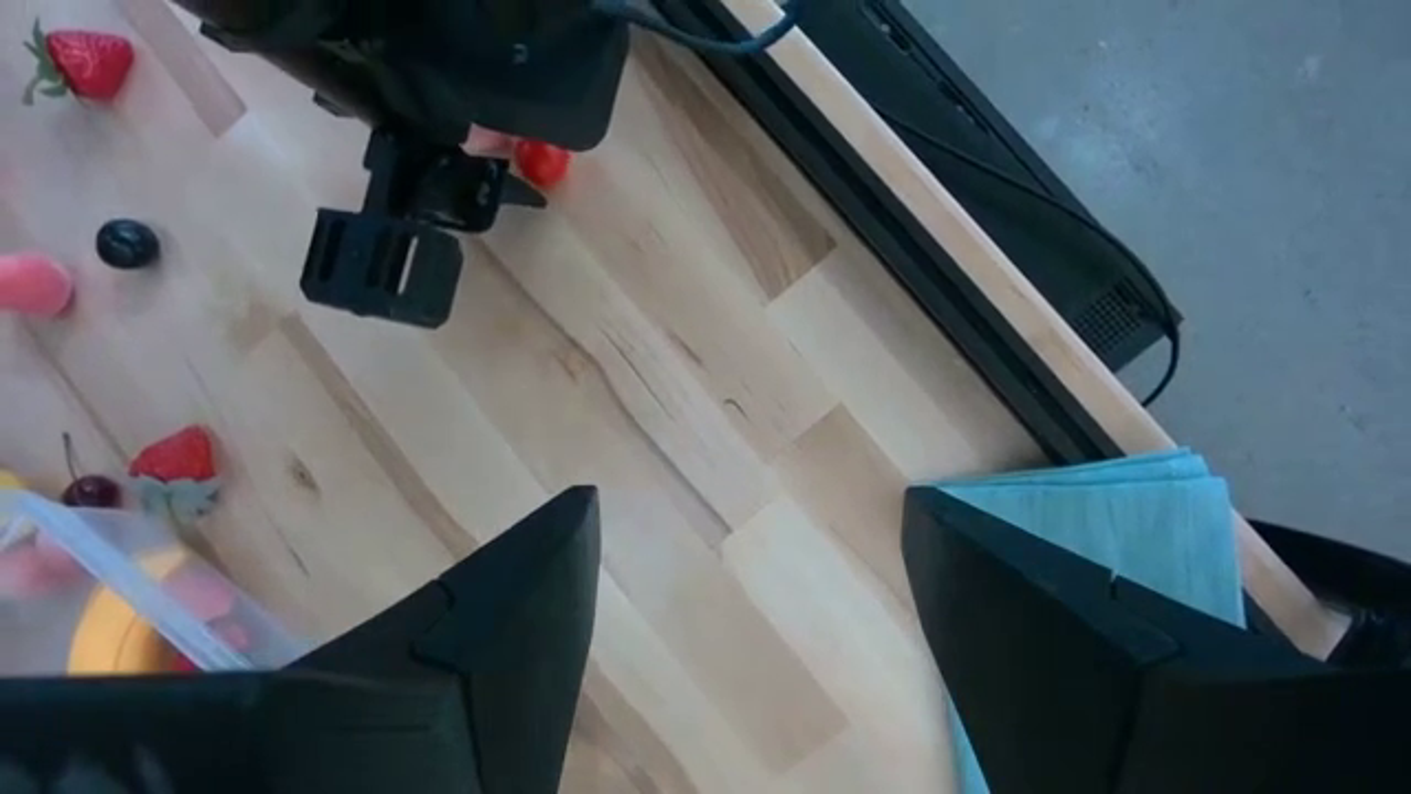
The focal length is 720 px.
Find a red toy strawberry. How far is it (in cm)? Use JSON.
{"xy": [173, 473], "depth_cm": 33.6}
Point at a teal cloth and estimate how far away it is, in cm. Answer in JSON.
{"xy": [1134, 510], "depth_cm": 28.1}
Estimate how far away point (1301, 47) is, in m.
1.120
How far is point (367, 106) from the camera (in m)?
0.235
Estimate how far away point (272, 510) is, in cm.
35.5
